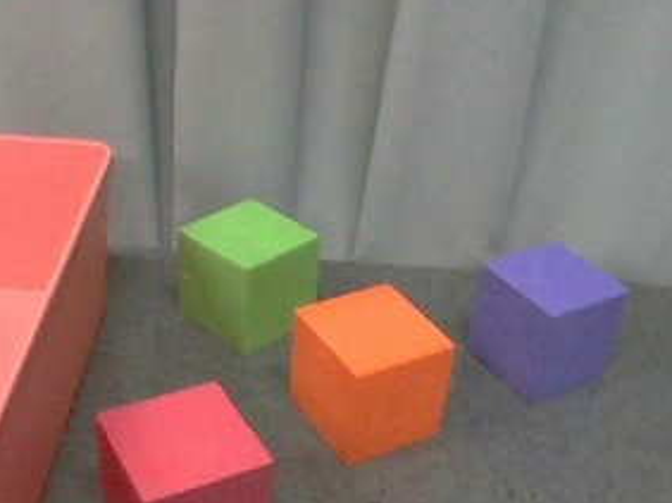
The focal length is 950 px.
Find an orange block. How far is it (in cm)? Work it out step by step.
Location: (370, 356)
Edge pixels: (348, 297), (398, 446)
Size in the image = √((398 − 348)² + (446 − 297)²) = 157 px
Physical size ≈ 8.2 cm
Distance from the camera = focal length × physical size ÷ size in the image = 950 × 8.2 ÷ 157 = 49.6 cm
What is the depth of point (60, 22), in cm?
56.8
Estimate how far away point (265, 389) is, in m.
0.541
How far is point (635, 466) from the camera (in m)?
0.507
